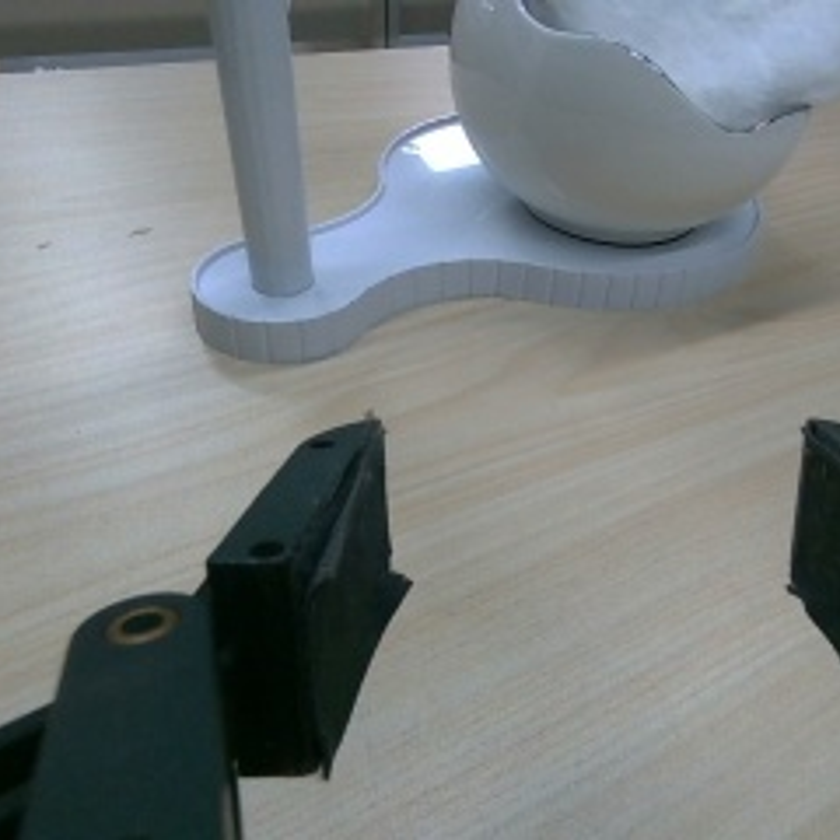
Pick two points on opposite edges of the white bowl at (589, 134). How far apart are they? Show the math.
Physical span ≈ 11.4 cm
Edge pixels: (451, 80), (752, 195)
Span in pixels = sqrt((752 - 451)^2 + (195 - 80)^2) = 322 px
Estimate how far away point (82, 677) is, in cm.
6.0
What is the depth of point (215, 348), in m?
0.241
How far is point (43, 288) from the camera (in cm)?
25.6
